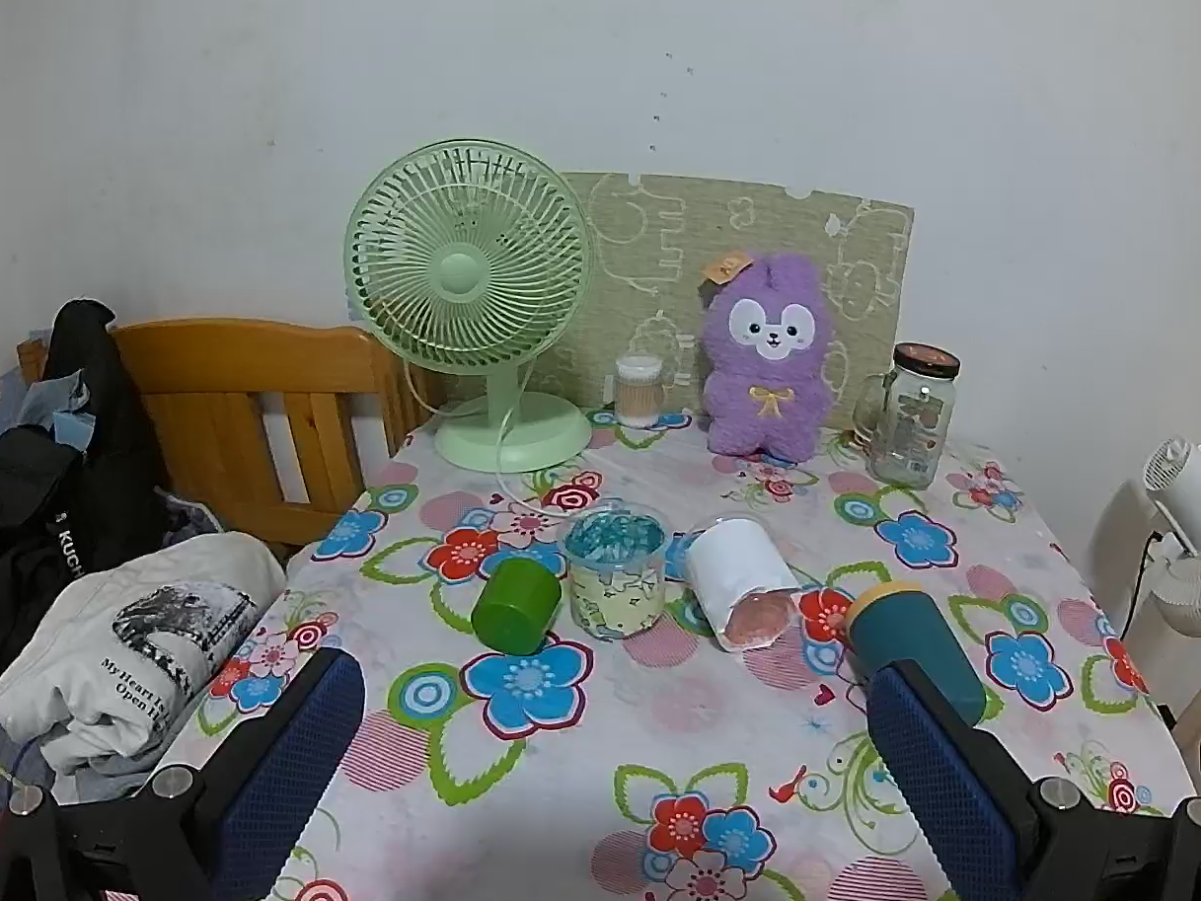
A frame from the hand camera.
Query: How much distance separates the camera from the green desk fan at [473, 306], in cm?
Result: 49.4
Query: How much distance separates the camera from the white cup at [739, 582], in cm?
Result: 38.4
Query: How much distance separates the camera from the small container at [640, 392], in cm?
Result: 69.8
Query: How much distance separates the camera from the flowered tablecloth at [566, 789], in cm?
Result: 31.3
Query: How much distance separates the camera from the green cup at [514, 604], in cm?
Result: 38.2
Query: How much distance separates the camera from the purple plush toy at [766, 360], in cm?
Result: 60.8
